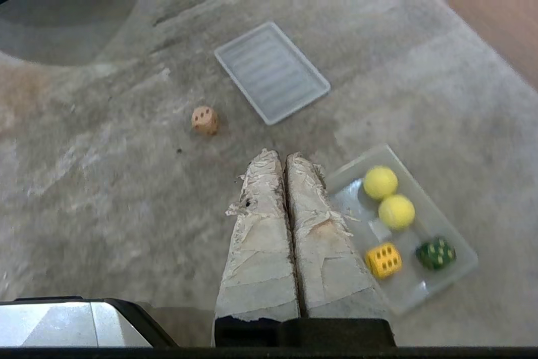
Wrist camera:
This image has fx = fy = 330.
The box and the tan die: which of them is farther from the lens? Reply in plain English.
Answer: The tan die, it's more distant.
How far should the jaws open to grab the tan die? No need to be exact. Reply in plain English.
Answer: About 2 inches across.
